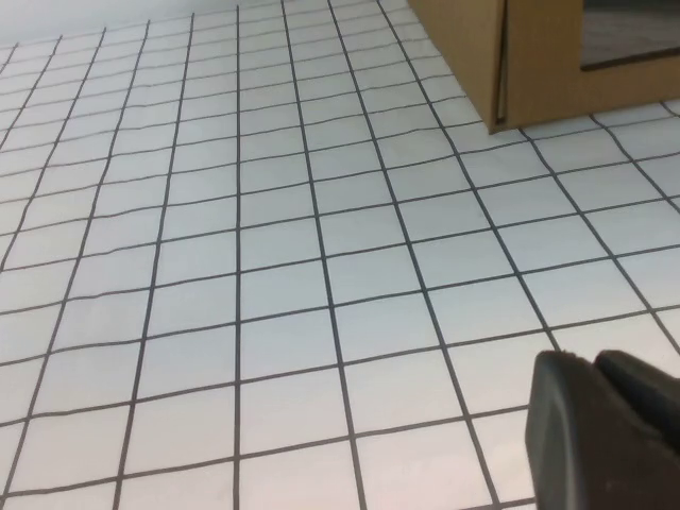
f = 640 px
The photo places point (139, 269) at a depth of 33 cm.
The photo places point (17, 393) at a depth of 28 cm.
The photo places point (111, 286) at a depth of 32 cm.
The photo places point (286, 18) at a depth of 59 cm.
The photo places point (645, 380) at a depth of 10 cm.
The photo places point (640, 61) at a depth of 37 cm.
Point (254, 277) has a depth from the camera of 31 cm.
Between point (254, 277) and point (286, 18), the distance is 36 cm.
